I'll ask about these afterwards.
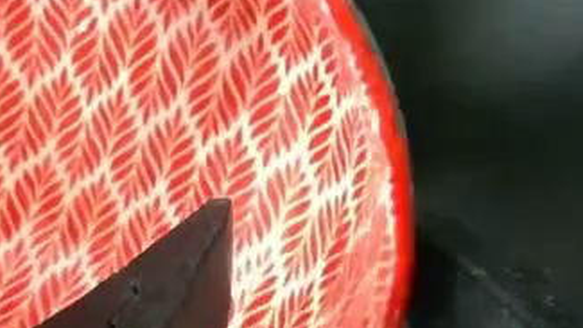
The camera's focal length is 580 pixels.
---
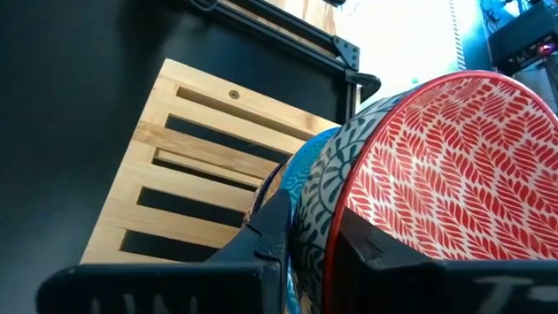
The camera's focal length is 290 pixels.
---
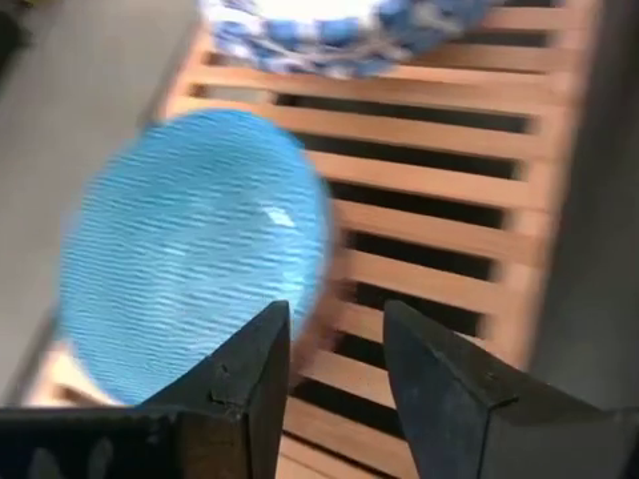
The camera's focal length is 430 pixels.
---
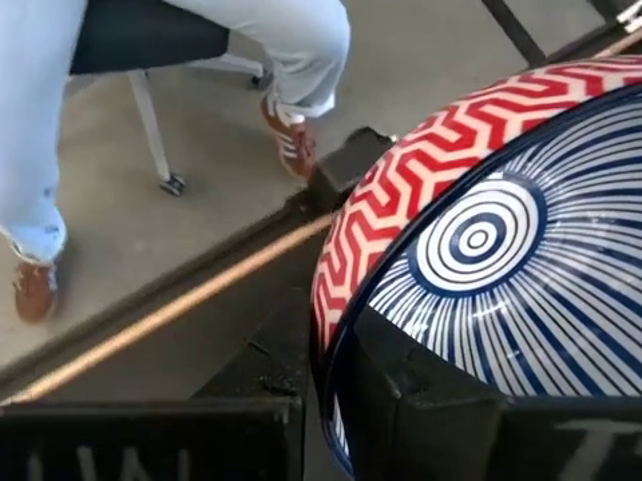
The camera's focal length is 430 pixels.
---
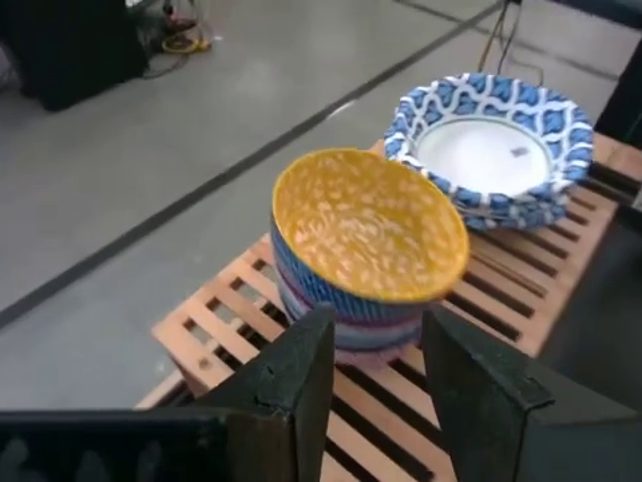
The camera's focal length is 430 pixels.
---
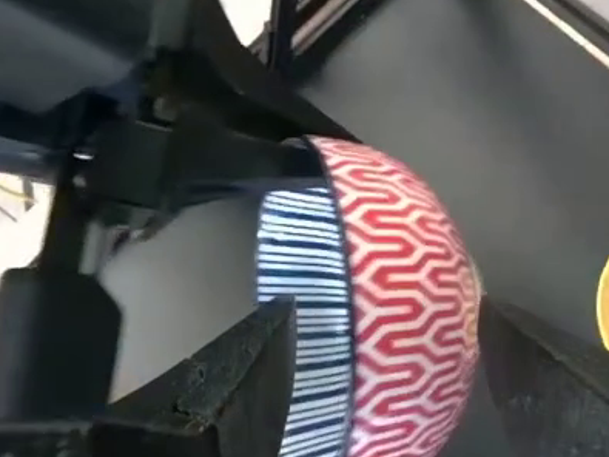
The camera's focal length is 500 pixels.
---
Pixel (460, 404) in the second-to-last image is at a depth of 78 millimeters.
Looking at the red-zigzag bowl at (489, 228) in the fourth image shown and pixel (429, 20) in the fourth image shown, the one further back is pixel (429, 20) in the fourth image shown.
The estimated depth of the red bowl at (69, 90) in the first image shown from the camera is 126 millimeters.
